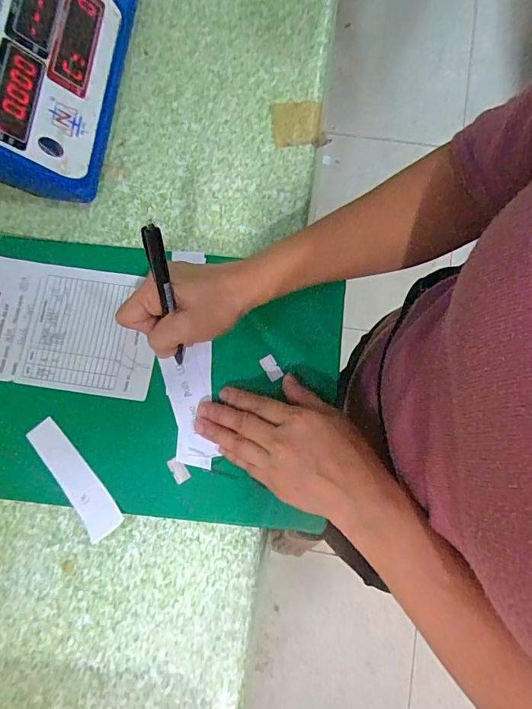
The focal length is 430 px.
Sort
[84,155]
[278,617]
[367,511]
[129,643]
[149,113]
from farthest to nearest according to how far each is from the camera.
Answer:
[278,617], [149,113], [84,155], [129,643], [367,511]

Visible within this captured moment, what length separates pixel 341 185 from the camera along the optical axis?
1339 millimetres

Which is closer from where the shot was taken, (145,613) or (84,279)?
(145,613)

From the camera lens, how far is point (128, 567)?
0.34 metres

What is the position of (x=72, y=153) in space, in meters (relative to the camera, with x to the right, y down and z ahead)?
(-0.165, -0.172, 0.368)

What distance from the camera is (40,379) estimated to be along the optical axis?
14.53 inches

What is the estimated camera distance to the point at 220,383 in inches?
14.28

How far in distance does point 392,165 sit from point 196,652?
135.9 centimetres

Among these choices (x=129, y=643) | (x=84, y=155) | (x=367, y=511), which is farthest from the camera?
(x=84, y=155)

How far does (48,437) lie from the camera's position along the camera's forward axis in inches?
14.13

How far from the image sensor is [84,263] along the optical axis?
15.31 inches

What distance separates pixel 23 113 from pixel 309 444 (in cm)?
34.3

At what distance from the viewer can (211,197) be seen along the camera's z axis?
1.319 ft

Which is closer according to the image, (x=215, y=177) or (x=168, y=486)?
(x=168, y=486)

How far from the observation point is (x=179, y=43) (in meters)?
0.43

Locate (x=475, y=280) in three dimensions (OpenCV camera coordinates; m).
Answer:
(0.099, -0.035, 0.202)

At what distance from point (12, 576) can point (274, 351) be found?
0.28 metres

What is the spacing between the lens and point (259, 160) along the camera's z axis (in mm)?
408

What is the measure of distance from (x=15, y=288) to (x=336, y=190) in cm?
114.8

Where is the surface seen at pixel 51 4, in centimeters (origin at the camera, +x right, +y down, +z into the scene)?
(-18.0, -29.3, 36.0)

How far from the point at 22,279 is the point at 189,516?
0.25 meters

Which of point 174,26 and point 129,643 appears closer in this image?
point 129,643

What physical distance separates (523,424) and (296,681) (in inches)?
45.70
